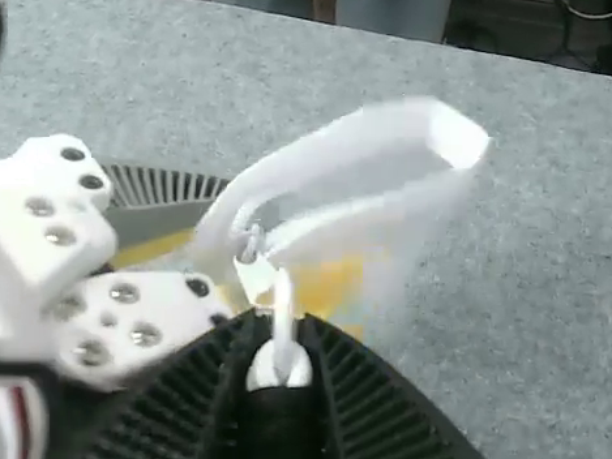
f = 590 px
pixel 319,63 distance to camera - 484 millimetres
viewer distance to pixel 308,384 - 116 millimetres
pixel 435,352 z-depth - 362 millimetres
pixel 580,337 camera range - 361 millimetres
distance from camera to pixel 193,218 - 192 millimetres
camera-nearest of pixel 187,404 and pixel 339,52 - Pixel 187,404
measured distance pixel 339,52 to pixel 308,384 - 412 millimetres
